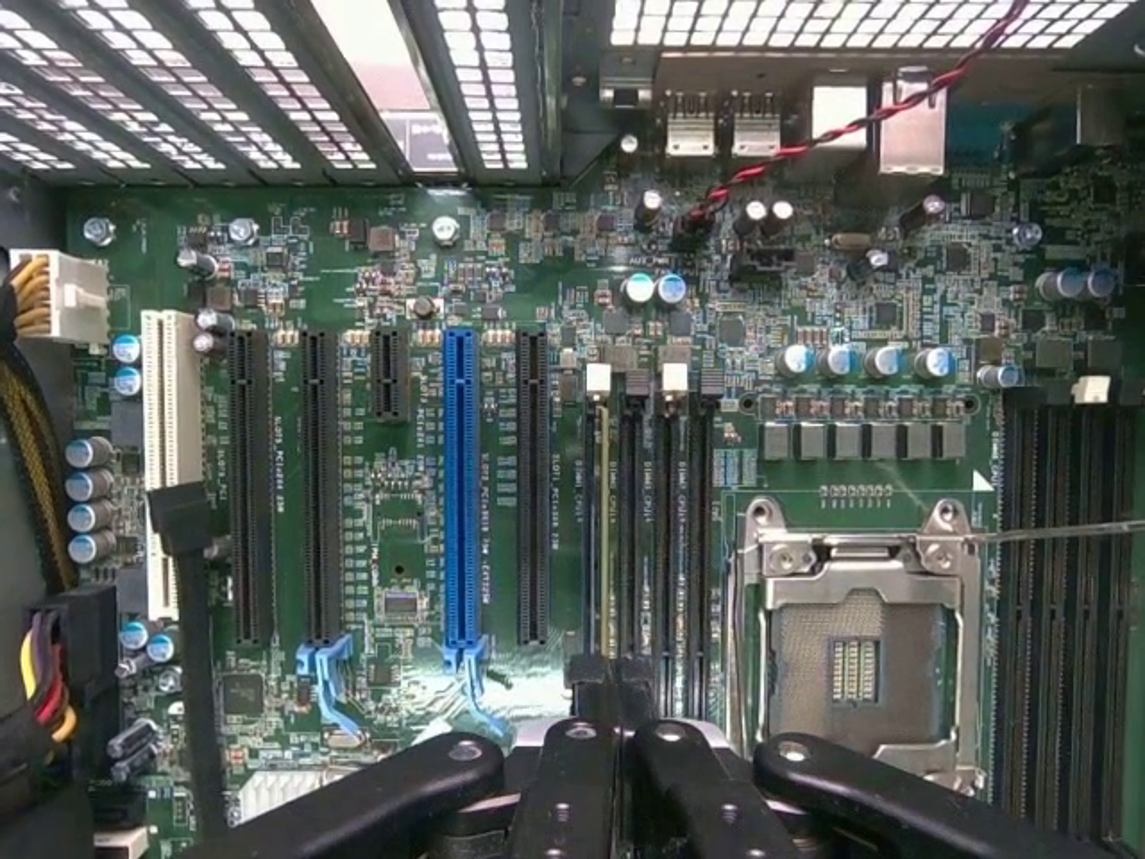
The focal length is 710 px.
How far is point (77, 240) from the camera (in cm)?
20.5
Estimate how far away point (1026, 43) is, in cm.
16.7
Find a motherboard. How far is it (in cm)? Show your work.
Position in the image: (503, 433)
Edges: (89, 517), (1124, 487)
Apparent size = sqrt((1124 - 89)**2 + (517 - 487)**2) = 1035 px
True size ~ 30.5 cm
Depth = focal length * true size / apparent size = 710 * 30.5 / 1035 = 20.9 cm
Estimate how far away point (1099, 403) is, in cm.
19.3
